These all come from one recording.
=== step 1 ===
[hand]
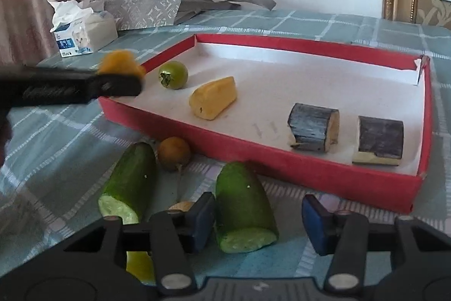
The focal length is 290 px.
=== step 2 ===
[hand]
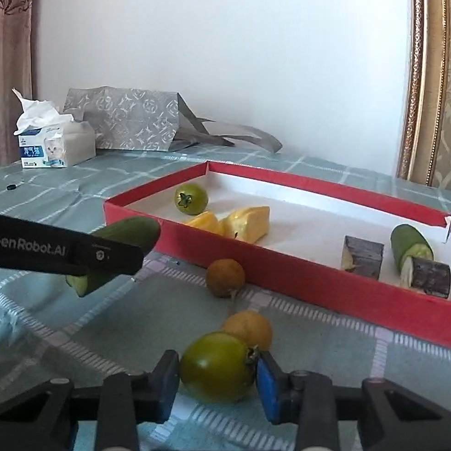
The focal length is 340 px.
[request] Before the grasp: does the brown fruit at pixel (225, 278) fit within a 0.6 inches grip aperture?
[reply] No
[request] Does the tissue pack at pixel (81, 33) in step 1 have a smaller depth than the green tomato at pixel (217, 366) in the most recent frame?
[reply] No
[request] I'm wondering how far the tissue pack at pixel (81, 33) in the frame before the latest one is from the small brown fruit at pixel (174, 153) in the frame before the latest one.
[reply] 18.6 inches
